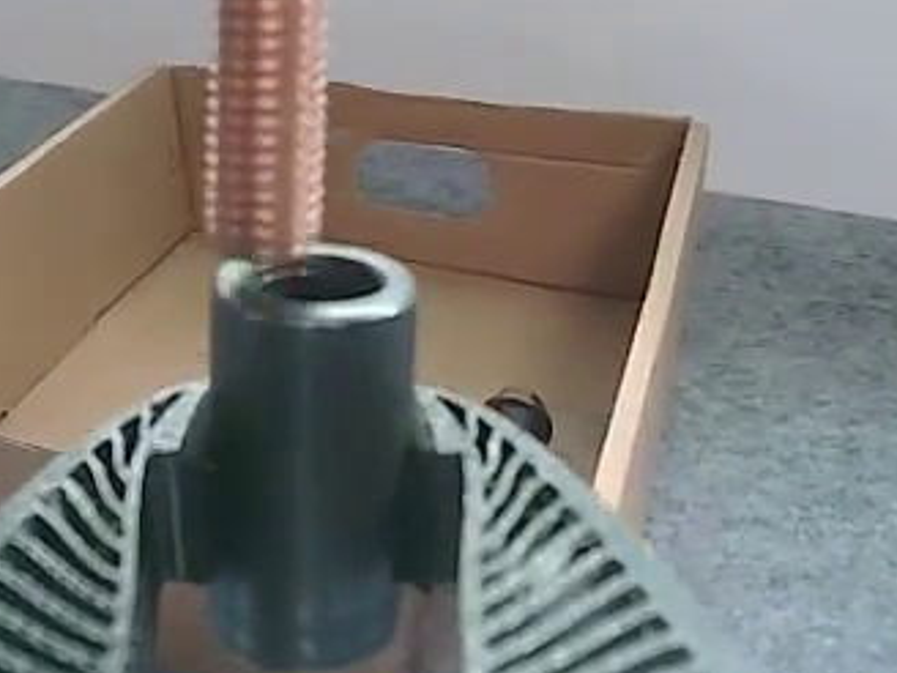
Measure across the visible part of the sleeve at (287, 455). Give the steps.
Actual span: about 2.0 cm
Edge pixels: (187, 448), (402, 464)
Span in pixels = sqrt((402 - 187)^2 + (464 - 448)^2) = 216 px
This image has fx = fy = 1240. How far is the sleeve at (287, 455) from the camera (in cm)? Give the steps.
Distance from the camera = focal length * actual span / span in pixels = 1240 * 2.0 / 216 = 11.5 cm
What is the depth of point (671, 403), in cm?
36.0
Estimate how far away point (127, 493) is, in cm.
10.6
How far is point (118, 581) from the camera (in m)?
0.096
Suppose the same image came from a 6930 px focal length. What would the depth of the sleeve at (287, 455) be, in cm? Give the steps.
Distance from the camera = focal length * actual span / span in pixels = 6930 * 2.0 / 216 = 64.2 cm
